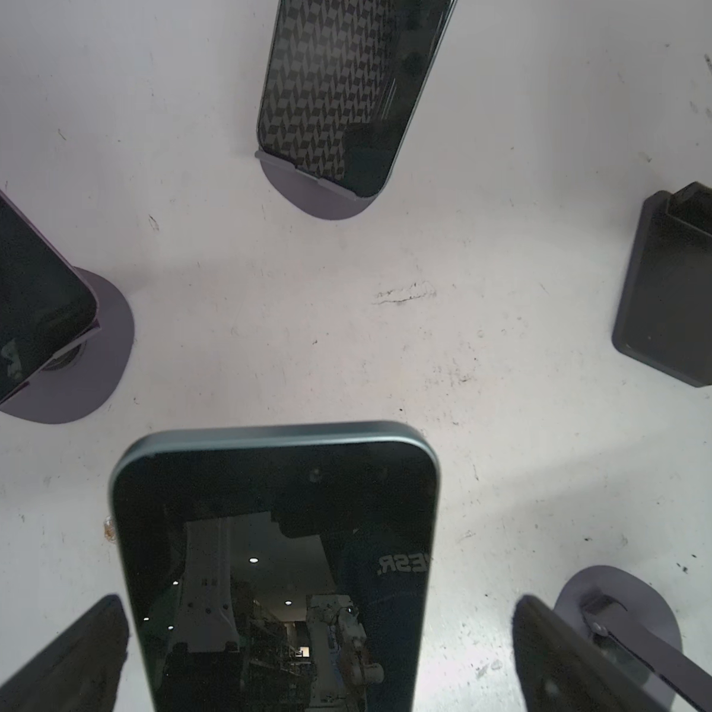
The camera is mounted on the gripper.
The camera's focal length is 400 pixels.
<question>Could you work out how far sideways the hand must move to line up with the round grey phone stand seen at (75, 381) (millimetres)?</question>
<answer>Left: 126 millimetres</answer>
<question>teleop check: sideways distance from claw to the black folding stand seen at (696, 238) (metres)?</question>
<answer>Right: 0.275 metres</answer>
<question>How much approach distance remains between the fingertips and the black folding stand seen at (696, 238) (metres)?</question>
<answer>Roughly 0.226 metres</answer>
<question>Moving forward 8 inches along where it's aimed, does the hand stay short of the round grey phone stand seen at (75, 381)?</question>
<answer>No</answer>
